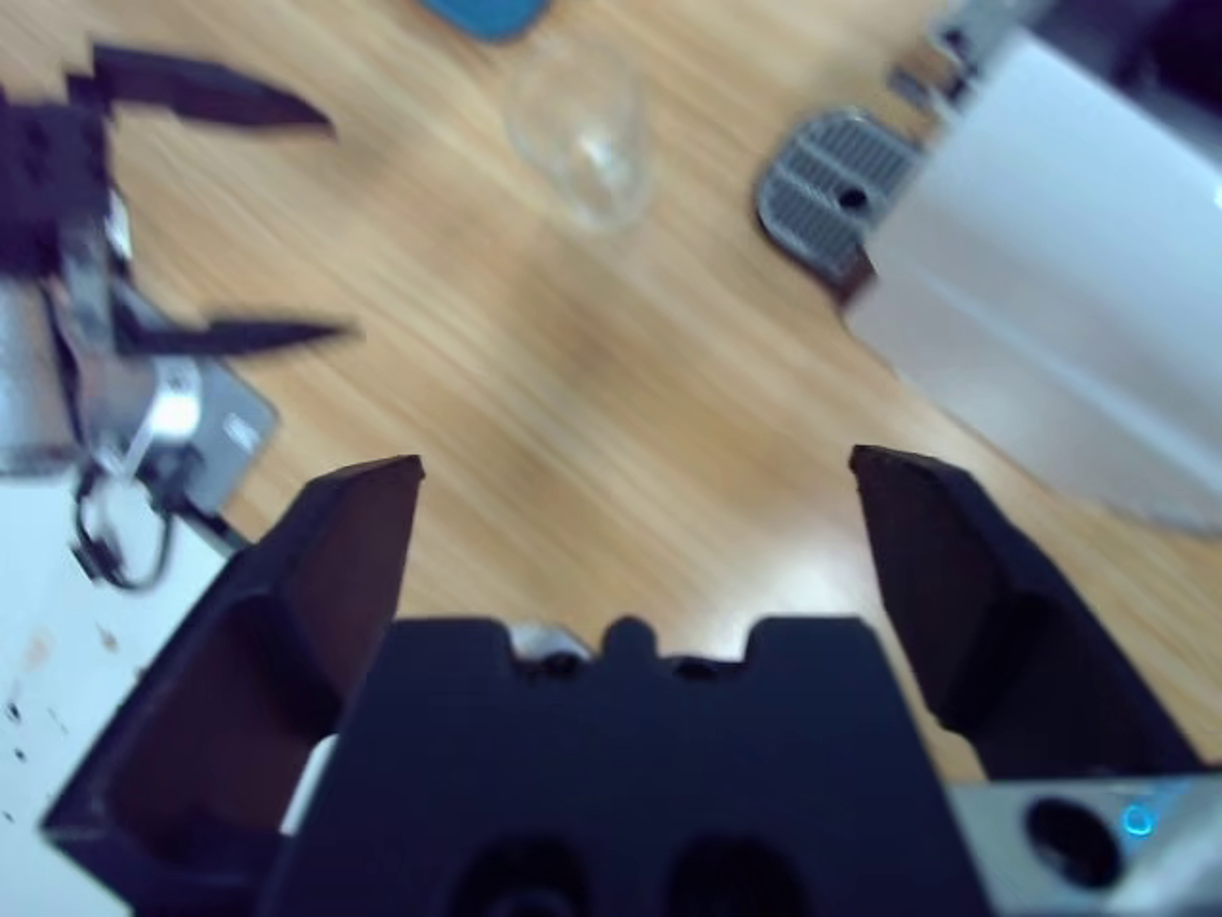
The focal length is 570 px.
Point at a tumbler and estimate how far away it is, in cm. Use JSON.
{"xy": [585, 132], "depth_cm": 35.1}
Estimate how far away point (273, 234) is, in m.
0.420
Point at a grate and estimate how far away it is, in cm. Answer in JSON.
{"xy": [837, 186], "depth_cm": 33.4}
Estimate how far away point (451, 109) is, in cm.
39.5
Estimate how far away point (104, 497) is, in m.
0.457
